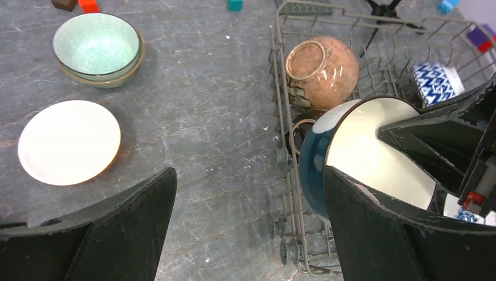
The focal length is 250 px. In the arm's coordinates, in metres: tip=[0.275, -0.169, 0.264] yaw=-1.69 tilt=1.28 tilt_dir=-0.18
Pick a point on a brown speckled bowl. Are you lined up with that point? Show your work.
Brown speckled bowl: at (327, 73)
Where the gripper would land if it went straight down: (219, 217)
Error right in the picture ≈ 0.142 m
Error up in the picture ≈ 0.192 m
Picture right, in the arm's axes = (cos(yaw), sin(yaw)) = (cos(-1.69), sin(-1.69)) = (-0.119, -0.993)
Picture up, in the arm's axes = (-sin(yaw), cos(yaw)) = (0.993, -0.119)
Move = error right · picture right + error up · picture up = 0.142 · (-0.119, -0.993) + 0.192 · (0.993, -0.119) = (0.174, -0.164) m
New position = tip + move = (0.275, -0.169) + (0.174, -0.164) = (0.449, -0.333) m
Length of the move = √(0.174² + (-0.164)²) = 0.239 m
Lined up (within 0.02 m)? 0.239 ≥ 0.02, so no
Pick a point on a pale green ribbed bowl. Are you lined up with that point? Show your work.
Pale green ribbed bowl: at (96, 44)
Where the gripper would land if it went straight down: (219, 217)
Error right in the picture ≈ -0.204 m
Error up in the picture ≈ 0.251 m
Picture right, in the arm's axes = (cos(yaw), sin(yaw)) = (cos(-1.69), sin(-1.69)) = (-0.119, -0.993)
Picture up, in the arm's axes = (-sin(yaw), cos(yaw)) = (0.993, -0.119)
Move = error right · picture right + error up · picture up = -0.204 · (-0.119, -0.993) + 0.251 · (0.993, -0.119) = (0.274, 0.173) m
New position = tip + move = (0.275, -0.169) + (0.274, 0.173) = (0.549, 0.004) m
Length of the move = √(0.274² + 0.173²) = 0.324 m
Lined up (within 0.02 m)? 0.324 ≥ 0.02, so no
